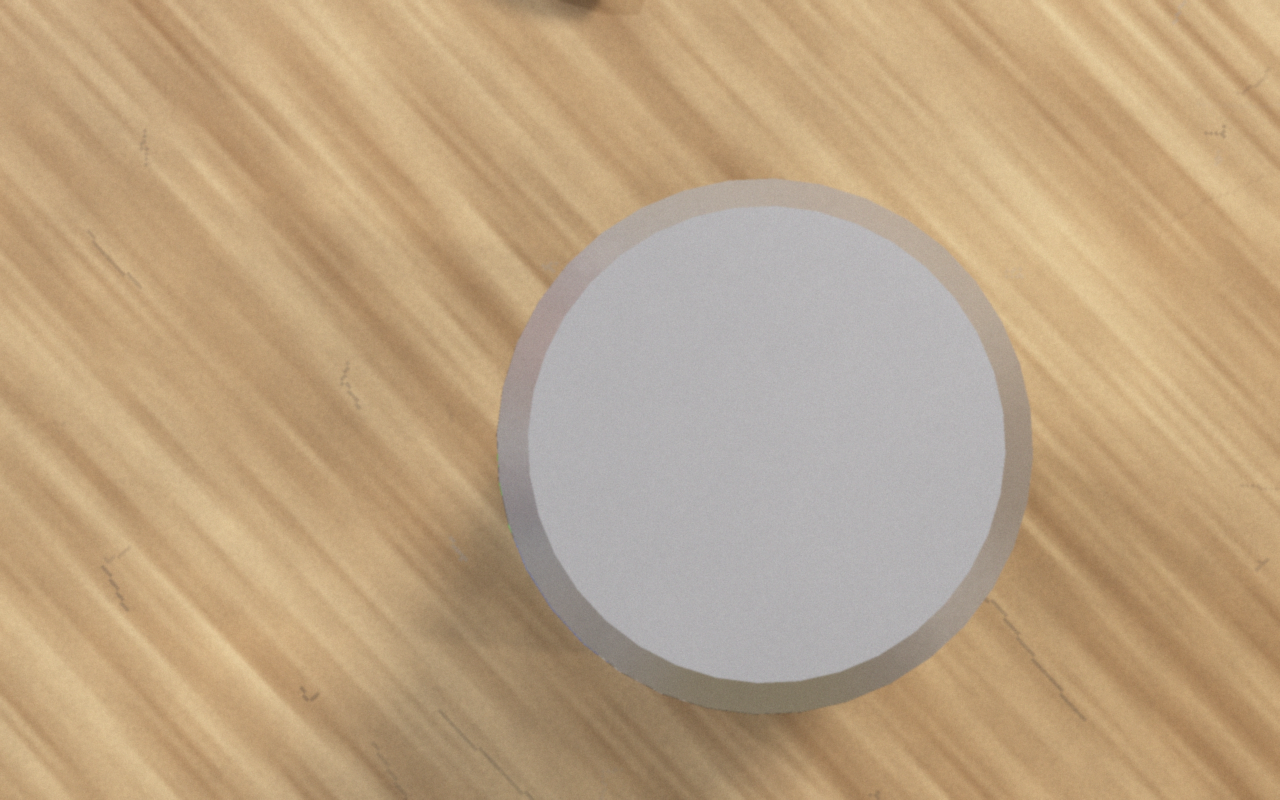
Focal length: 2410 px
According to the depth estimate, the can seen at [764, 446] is 29.2 cm from the camera.
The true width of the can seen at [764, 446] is 6.5 cm.
